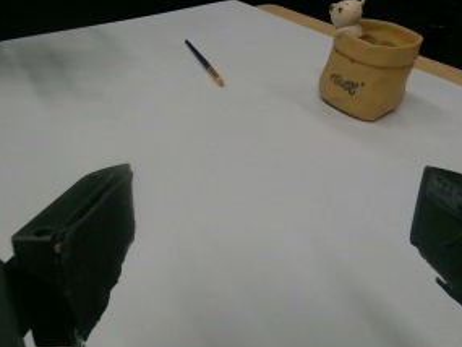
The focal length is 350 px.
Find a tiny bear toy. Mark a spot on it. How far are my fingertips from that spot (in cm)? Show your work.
Where the fingertips would meet: pixel (265, 188), depth ~ 11.2 cm
Tiny bear toy: pixel (344, 10), depth ~ 31.8 cm
Forward = object depth - fingertip depth = 31.8 - 11.2 = 20.6 cm
Right of the fingertips ~ 8.8 cm
Down from the fingertips ~ -14.9 cm
Total distance = sqrt(forward**2 + right**2 + down**2) = sqrt(20.6**2 + 8.8**2 + (-14.9)**2) = 26.9 cm
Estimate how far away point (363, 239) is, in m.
0.237
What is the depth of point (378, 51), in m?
0.307
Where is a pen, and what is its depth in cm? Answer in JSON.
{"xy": [196, 52], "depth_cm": 47.5}
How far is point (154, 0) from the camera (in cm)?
95.6
